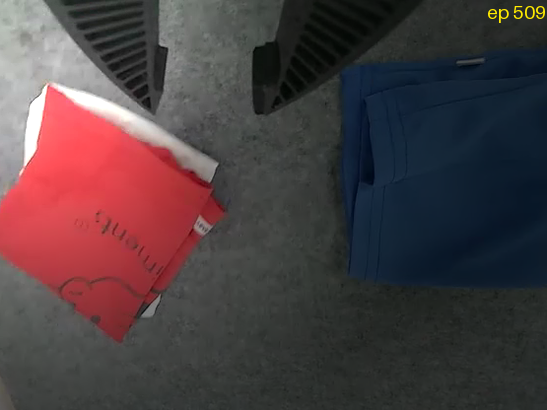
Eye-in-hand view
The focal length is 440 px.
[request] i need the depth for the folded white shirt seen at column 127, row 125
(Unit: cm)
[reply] 34.3cm
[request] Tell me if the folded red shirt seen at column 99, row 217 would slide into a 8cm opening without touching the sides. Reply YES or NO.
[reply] NO
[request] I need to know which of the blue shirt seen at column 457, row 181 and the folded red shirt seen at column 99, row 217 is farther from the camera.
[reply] The folded red shirt
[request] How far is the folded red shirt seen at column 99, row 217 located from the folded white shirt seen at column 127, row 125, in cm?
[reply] 7.7cm
